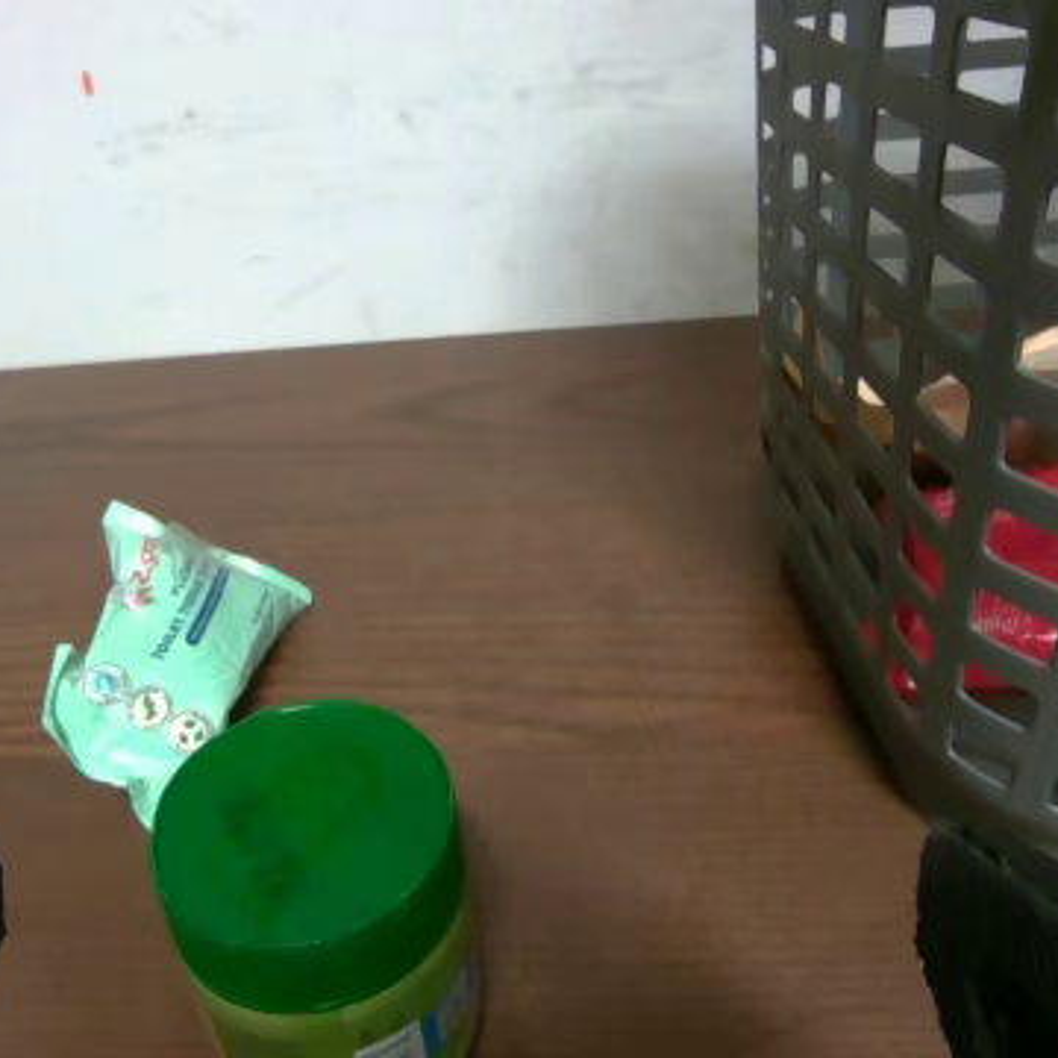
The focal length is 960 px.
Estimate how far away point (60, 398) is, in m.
0.588
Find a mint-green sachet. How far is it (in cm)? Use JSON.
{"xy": [201, 606], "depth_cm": 33.6}
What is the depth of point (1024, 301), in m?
0.177
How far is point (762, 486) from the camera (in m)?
0.448
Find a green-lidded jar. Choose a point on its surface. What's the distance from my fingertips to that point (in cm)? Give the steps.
Where the fingertips would meet: at (442, 868), depth ≈ 9.5 cm
Green-lidded jar: at (307, 827), depth ≈ 20.3 cm
Forward = object depth − fingertip depth = 20.3 − 9.5 = 10.8 cm
Right of the fingertips ≈ -3.0 cm
Down from the fingertips ≈ 2.9 cm
Total distance = √(forward² + right² + down²) = √(10.8² + (-3.0)² + 2.9²) = 11.6 cm
